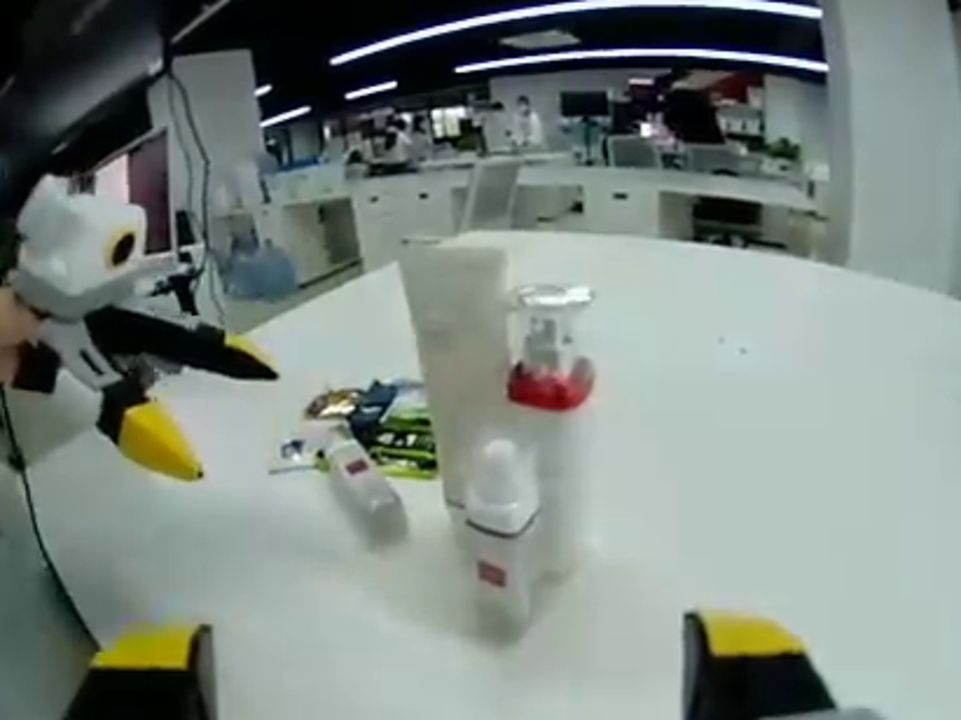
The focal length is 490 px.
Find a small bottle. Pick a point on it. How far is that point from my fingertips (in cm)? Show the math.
Where the fingertips would meet: pixel (489, 606), depth ≈ 12.8 cm
Small bottle: pixel (503, 508), depth ≈ 20.4 cm
Ahead = object depth − fingertip depth = 20.4 − 12.8 = 7.6 cm
Right of the fingertips ≈ 1.2 cm
Down from the fingertips ≈ -1.2 cm
Total distance = √(ahead² + right² + down²) = √(7.6² + 1.2² + (-1.2)²) = 7.8 cm
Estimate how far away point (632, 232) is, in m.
2.162
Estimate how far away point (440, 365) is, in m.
0.256
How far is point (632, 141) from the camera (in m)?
3.348
